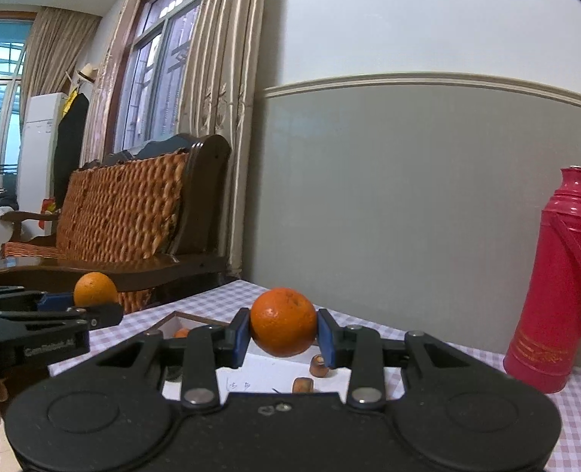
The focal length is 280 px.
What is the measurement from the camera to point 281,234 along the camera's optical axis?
0.762 m

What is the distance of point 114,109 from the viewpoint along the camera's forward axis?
63.07 inches

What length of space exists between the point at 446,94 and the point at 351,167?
11.28 inches

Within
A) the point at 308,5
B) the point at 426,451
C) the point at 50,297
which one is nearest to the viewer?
the point at 426,451

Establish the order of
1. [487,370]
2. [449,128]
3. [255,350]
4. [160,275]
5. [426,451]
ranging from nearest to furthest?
[426,451] < [487,370] < [255,350] < [449,128] < [160,275]

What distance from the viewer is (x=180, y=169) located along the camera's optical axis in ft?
2.372

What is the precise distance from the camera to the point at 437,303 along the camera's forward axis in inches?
21.09

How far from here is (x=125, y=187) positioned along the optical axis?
911 mm

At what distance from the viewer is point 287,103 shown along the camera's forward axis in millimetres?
727

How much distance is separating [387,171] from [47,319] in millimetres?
622

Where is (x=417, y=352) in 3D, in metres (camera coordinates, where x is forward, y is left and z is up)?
(0.076, -0.039, -0.035)

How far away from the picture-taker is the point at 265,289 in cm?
73.0

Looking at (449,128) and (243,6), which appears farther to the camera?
(243,6)

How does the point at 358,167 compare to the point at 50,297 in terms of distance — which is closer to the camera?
the point at 50,297

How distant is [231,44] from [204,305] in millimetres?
773

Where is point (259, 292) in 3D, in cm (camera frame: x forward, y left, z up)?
(70.1, 7.7, -14.3)

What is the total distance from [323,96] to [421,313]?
57.1cm

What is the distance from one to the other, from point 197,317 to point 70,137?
2.124 metres

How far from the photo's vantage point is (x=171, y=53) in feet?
4.407

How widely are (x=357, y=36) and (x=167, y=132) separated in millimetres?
1119

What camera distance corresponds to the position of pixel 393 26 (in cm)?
55.0

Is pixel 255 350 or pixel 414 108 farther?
pixel 414 108

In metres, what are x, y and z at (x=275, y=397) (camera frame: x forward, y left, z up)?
(0.056, 0.003, -0.036)
